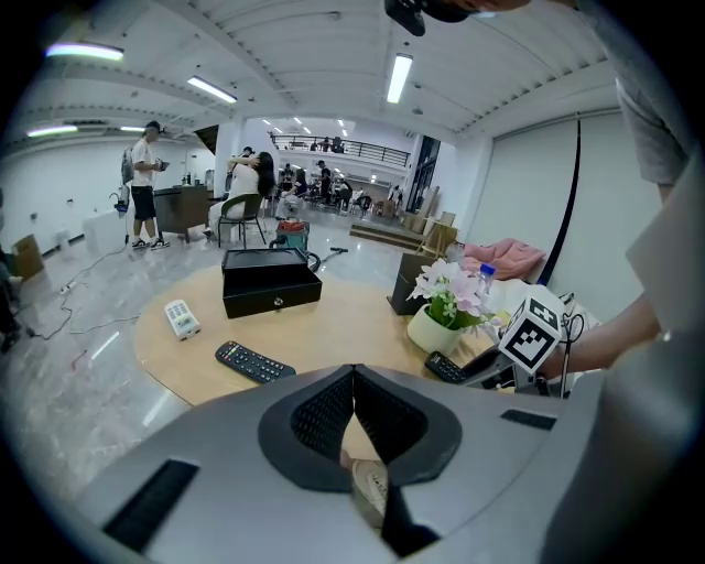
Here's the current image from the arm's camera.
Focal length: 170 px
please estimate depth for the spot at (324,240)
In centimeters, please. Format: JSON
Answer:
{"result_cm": 273.3}
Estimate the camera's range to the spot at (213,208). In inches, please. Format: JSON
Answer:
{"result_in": 62.4}
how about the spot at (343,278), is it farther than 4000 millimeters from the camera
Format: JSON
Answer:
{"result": false}
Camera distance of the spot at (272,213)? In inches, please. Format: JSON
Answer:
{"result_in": 153.4}
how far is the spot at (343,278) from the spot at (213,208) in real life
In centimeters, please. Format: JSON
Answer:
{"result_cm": 181.8}
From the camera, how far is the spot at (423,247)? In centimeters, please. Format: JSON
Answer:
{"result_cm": 256.6}
